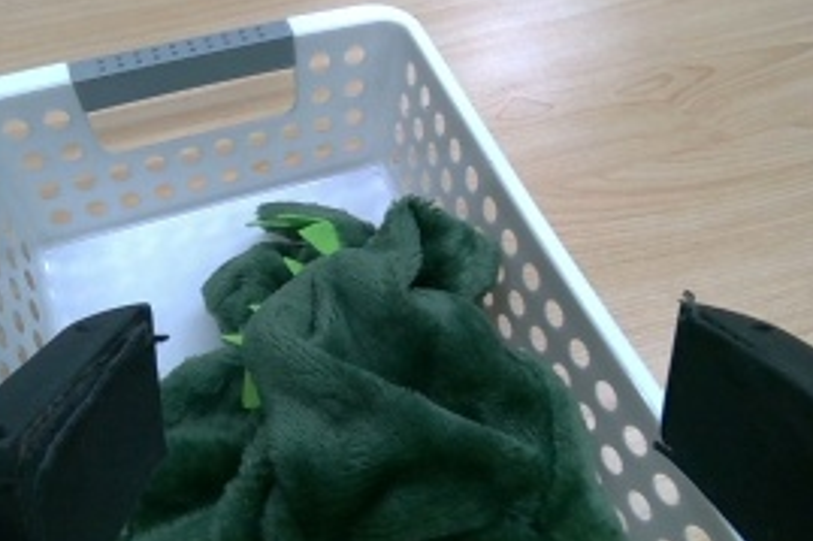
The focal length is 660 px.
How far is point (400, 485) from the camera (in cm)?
15.1
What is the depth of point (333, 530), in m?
0.150
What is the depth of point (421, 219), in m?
0.196
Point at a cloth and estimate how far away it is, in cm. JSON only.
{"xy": [385, 451], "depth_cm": 15.0}
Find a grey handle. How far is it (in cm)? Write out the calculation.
Position in the image: (179, 64)
Opposite edges: (76, 88), (295, 44)
Span in the image = sqrt((295 - 76)^2 + (88 - 44)^2) = 223 px
True span: about 7.9 cm
Distance = focal length * true span / span in the image = 660 * 7.9 / 223 = 23.4 cm
